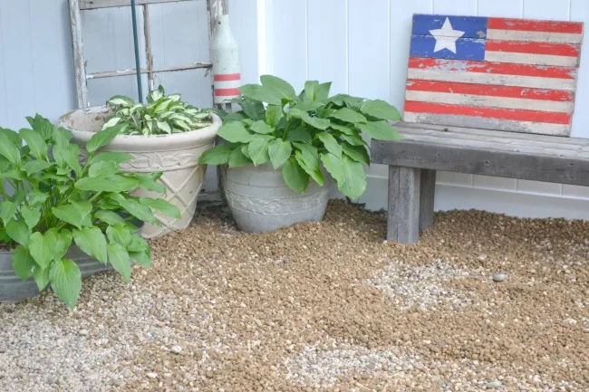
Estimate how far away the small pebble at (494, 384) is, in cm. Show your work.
Edge pixels: (485, 387), (501, 382)
True span: about 5.2 cm
Apparent span = sqrt((501 - 485)^2 + (387 - 382)^2) = 17 px
Focal length: about 890 px
Depth = focal length * true span / apparent span = 890 * 5.2 / 17 = 272.2 cm
